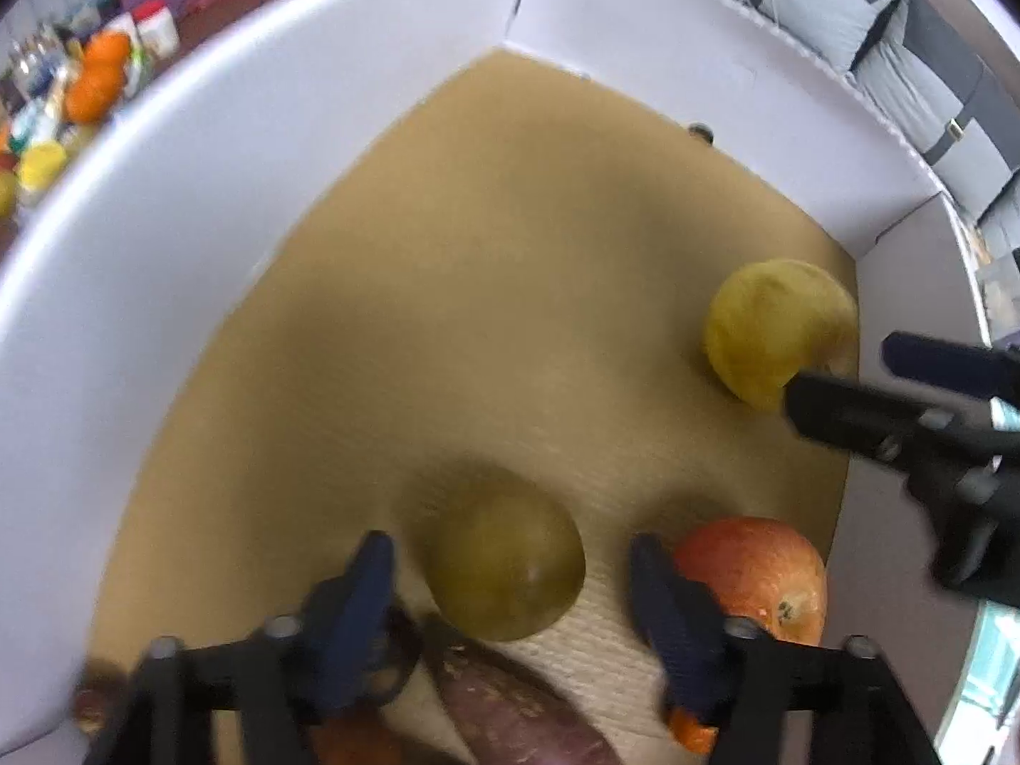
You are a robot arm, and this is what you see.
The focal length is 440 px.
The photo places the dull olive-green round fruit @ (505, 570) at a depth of 11 centimetres.
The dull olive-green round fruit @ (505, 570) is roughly 4 centimetres across.
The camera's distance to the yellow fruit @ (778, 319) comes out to 13 centimetres.
